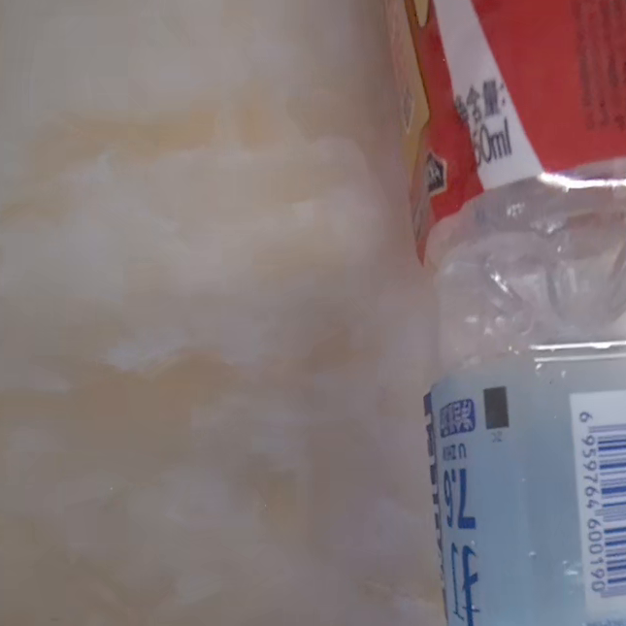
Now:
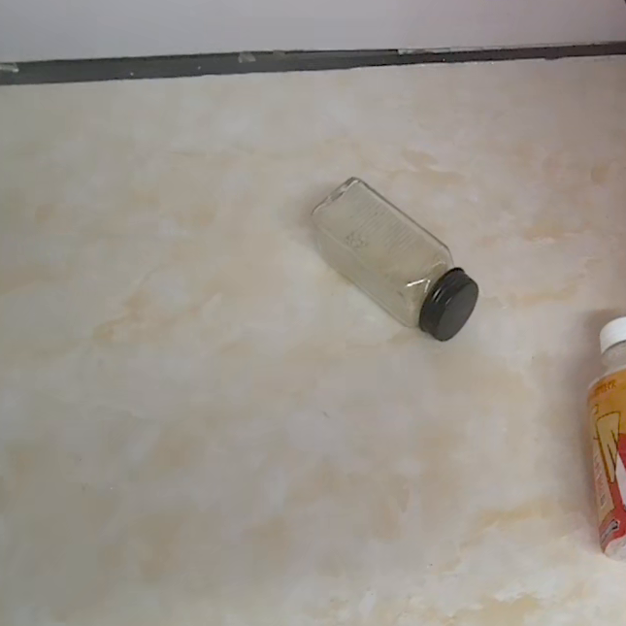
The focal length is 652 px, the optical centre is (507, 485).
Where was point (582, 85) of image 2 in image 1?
out of view
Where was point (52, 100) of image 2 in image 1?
out of view
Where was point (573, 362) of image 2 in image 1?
out of view
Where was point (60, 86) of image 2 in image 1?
out of view
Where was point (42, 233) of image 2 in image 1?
out of view
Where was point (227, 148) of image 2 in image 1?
out of view
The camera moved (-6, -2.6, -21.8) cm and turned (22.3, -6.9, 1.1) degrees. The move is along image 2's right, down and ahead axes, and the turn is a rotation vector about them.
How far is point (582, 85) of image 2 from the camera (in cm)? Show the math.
In image 1: out of view, so can't triangulate
Estimated depth ≈ 51.1 cm
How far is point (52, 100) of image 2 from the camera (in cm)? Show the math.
In image 1: out of view, so can't triangulate
Estimated depth ≈ 46.5 cm
